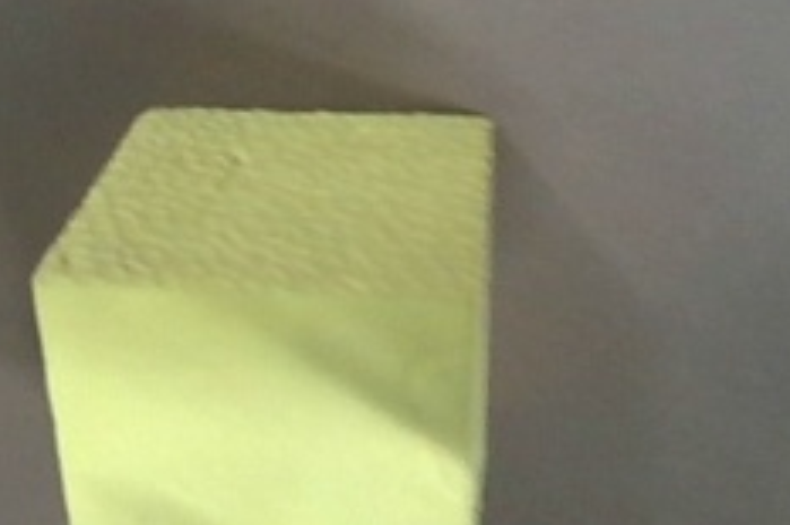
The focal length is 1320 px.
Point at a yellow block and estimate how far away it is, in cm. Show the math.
Pixel: (269, 381)
Opposite edges: (47, 381), (487, 390)
Span in the image = √((487 - 47)² + (390 - 381)²) = 440 px
Actual span ≈ 5.9 cm
Distance from the camera = focal length × actual span / span in the image = 1320 × 5.9 / 440 = 17.7 cm
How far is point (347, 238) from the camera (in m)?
0.182
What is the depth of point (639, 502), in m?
0.247
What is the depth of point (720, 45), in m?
0.212
